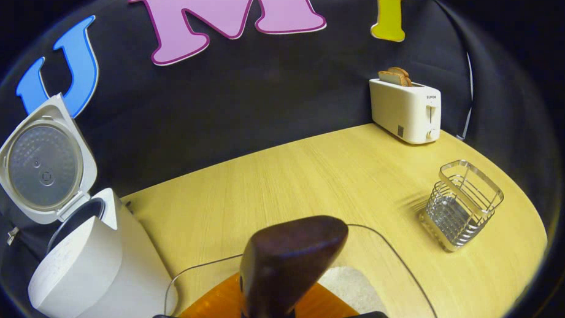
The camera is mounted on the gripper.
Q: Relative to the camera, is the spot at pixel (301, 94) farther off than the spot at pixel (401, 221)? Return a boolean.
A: True
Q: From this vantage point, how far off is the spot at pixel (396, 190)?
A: That's 333 mm.
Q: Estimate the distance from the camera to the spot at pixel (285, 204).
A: The camera is 358 mm from the spot at pixel (285, 204).
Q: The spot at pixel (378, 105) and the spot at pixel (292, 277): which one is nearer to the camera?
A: Looks like the spot at pixel (292, 277).
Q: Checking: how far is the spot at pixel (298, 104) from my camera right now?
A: Depth: 468 mm.
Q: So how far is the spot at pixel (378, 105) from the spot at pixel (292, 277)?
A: It comes to 585 mm.
